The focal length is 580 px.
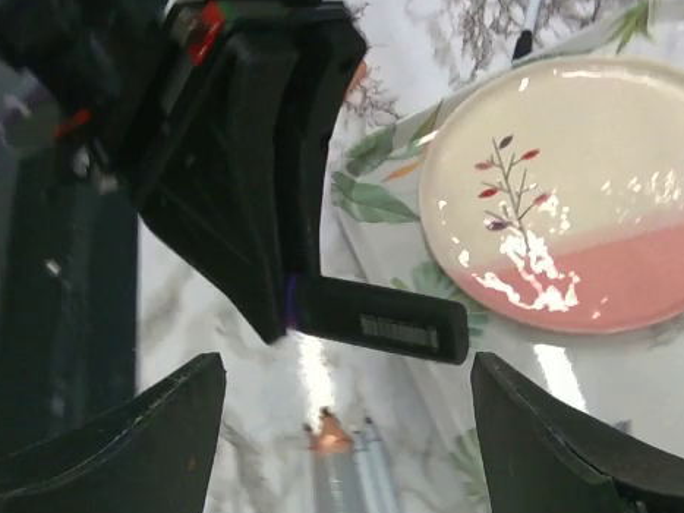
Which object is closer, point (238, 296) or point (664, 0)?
point (238, 296)

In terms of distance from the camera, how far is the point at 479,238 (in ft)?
1.209

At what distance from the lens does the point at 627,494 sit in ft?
0.192

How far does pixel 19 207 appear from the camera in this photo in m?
0.517

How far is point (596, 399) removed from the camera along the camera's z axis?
1.018 ft

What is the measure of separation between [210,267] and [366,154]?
0.704 ft

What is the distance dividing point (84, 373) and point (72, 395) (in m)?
0.017

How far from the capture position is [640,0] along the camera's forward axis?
1.435 ft

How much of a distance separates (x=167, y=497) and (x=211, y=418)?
3.2cm

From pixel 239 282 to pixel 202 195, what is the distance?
39 millimetres

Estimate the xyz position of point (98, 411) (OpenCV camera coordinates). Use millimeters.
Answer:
(-170, 108, 403)

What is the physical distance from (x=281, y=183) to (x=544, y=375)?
0.642 ft

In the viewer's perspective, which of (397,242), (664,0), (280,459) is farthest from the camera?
(664,0)

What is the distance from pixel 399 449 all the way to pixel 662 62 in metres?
0.307

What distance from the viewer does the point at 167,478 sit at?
0.107 m

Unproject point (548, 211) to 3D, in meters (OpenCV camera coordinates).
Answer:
(0.132, -0.028, 0.363)

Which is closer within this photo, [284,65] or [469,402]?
[284,65]

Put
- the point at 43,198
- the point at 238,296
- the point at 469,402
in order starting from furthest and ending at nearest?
the point at 43,198, the point at 469,402, the point at 238,296

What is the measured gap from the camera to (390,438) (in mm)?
340

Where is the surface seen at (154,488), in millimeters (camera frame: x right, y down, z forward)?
(-33, 41, 101)

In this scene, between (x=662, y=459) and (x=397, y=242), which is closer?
(x=662, y=459)

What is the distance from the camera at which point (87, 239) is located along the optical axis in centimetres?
47.9

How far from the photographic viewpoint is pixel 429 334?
0.199m
